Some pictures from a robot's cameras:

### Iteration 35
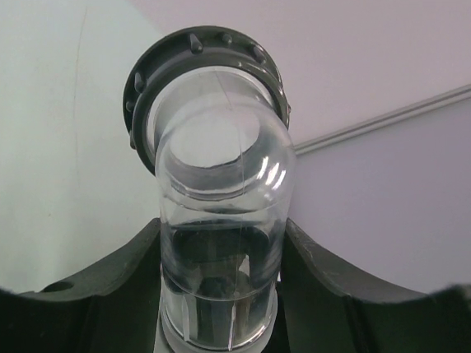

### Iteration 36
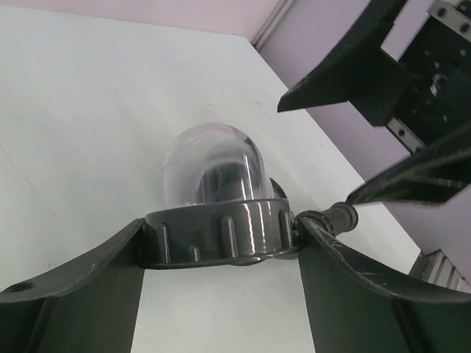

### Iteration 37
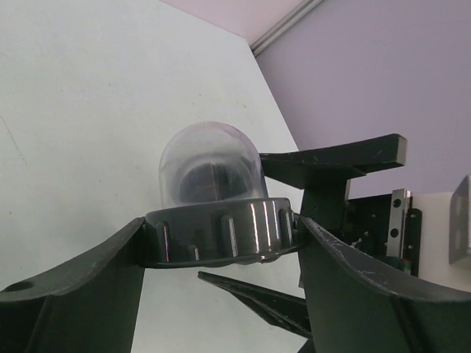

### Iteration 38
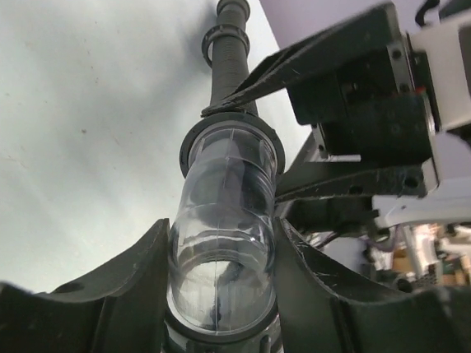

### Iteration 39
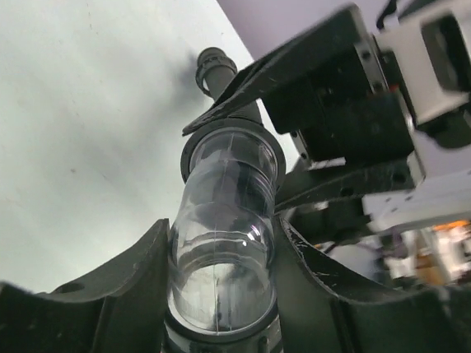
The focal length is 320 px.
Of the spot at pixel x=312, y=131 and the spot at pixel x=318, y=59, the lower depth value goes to the spot at pixel x=318, y=59.
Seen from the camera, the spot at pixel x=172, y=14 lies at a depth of 56.8 cm.
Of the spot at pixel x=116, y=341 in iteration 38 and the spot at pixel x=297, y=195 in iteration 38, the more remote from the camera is the spot at pixel x=297, y=195 in iteration 38.
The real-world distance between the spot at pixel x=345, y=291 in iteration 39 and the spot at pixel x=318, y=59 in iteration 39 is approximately 13.9 cm.
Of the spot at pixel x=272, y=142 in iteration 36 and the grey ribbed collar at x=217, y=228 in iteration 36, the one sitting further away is the spot at pixel x=272, y=142 in iteration 36.
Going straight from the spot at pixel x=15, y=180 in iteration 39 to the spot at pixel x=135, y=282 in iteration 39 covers 29.3 cm.
